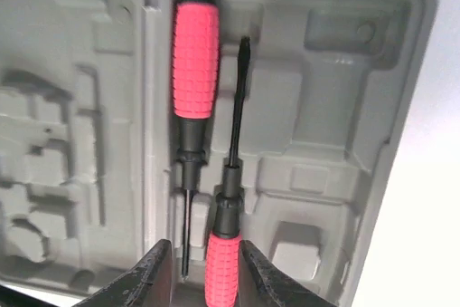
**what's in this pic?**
Two screwdrivers with red and black handles lie in opposite directions in a grey molded case, with dark gripper fingers at the bottom edge.

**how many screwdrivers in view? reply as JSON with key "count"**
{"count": 2}

**Relative to the gripper, how far over to the left or right is the spot near <222, 270>? Answer in a sentence.**
The left/right gap between the gripper fingers and the spot near <222, 270> measures 0.4 in to the right.

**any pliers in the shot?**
No, no pliers.

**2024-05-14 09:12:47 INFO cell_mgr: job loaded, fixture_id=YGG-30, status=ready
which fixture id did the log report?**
The fixture id in the log is YGG-30.

